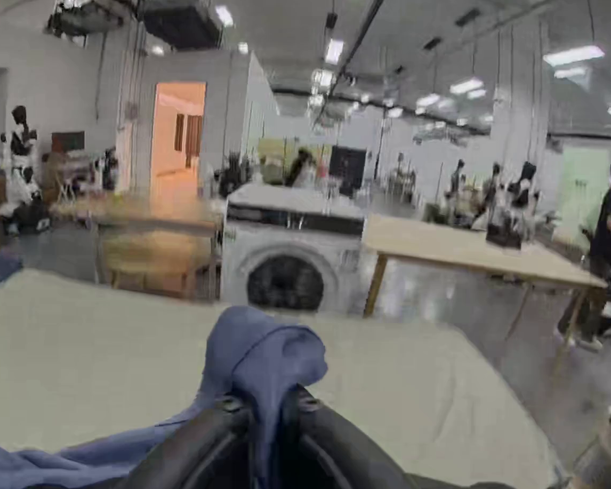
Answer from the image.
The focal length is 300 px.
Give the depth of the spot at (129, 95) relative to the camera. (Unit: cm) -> roughly 491.9 centimetres
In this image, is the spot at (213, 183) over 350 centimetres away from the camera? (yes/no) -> no
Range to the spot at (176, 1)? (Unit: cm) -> roughly 355.6 centimetres
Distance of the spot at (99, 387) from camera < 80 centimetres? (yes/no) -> yes
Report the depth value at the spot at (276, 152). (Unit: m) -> roughly 7.531 metres
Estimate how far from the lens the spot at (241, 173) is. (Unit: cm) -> roughly 259.7 centimetres
